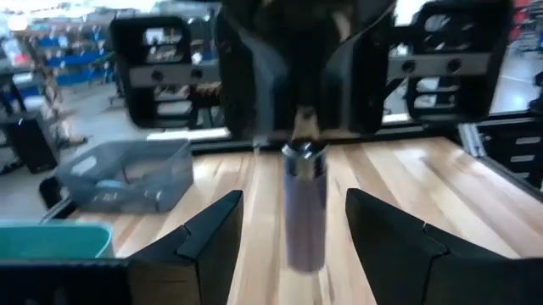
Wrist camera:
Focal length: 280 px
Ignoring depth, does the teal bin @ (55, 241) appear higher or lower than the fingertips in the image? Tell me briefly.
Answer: In the image, the teal bin @ (55, 241) appears lower than the fingertips.
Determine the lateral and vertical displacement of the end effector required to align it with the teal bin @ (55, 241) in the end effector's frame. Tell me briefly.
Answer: It's 25.6 cm to the left and 14.1 cm down.
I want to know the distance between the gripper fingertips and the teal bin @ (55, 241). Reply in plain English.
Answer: Straight-line range from the fingertips to the teal bin @ (55, 241): 33.2 cm.
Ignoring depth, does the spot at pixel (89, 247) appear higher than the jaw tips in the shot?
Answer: No.
